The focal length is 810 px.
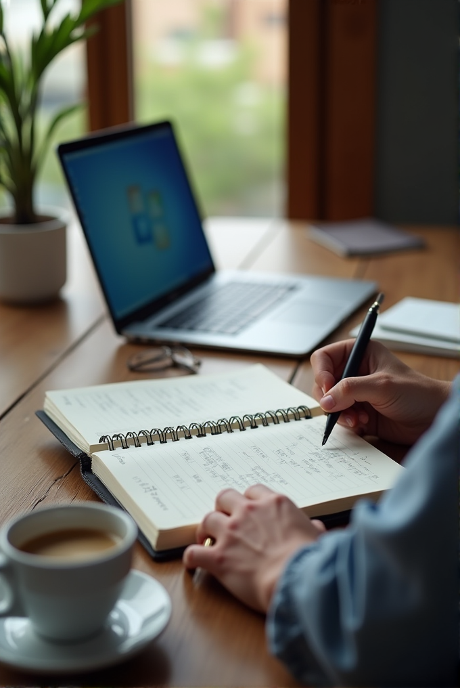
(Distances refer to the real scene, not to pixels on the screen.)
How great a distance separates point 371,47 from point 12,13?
1.11m

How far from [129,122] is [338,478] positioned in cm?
210

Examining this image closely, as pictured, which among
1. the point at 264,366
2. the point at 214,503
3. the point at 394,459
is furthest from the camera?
the point at 264,366

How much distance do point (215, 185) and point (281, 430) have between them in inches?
77.8

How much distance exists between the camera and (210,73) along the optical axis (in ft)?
8.57

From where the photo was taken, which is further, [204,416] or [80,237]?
[80,237]

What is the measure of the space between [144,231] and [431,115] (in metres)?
1.39

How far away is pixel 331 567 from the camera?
525 mm

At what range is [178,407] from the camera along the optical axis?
95cm

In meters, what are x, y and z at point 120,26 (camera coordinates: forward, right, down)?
(2.52, -0.34, -0.98)

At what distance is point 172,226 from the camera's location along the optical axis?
1.45 meters

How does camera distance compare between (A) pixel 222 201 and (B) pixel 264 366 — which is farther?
(A) pixel 222 201

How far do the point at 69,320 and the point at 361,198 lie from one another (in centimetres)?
140

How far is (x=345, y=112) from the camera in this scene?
243 centimetres

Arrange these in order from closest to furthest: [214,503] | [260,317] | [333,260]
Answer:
[214,503], [260,317], [333,260]

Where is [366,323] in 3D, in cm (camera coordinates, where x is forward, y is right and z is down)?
(92, 15, -2)

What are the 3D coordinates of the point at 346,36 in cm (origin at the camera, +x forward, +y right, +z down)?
(236, 34, -89)

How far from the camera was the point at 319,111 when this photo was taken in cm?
247

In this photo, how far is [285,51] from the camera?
246cm

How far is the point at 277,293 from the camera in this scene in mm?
1459

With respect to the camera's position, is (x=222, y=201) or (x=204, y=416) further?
(x=222, y=201)

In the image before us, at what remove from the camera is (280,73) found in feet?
8.39

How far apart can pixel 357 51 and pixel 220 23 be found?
47 centimetres
